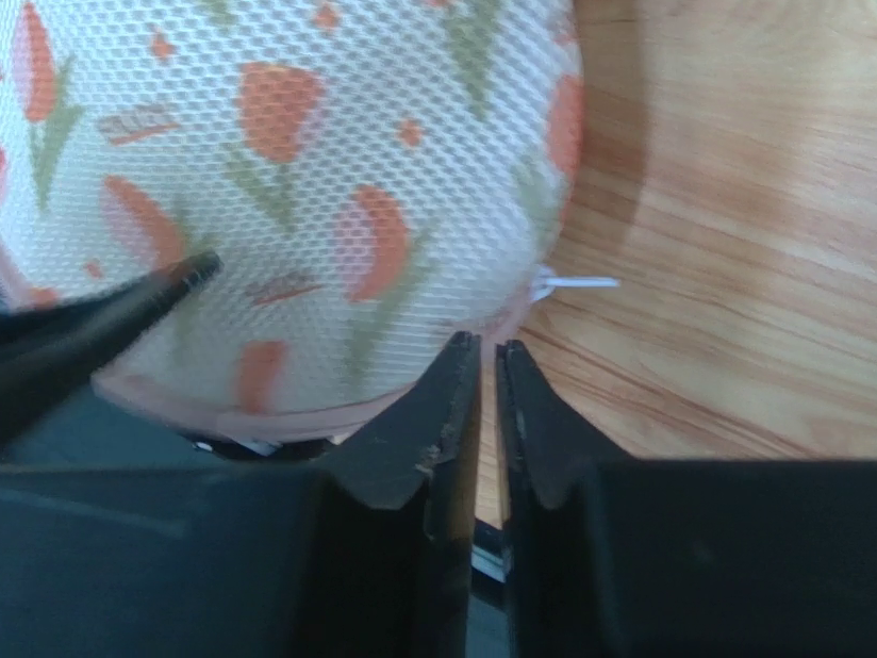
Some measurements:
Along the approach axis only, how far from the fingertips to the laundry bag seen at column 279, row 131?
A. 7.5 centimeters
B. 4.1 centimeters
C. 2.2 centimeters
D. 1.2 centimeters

B. 4.1 centimeters

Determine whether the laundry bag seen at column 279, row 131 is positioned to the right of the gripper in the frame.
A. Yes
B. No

B. No

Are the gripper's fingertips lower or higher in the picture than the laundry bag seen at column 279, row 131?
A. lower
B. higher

A. lower

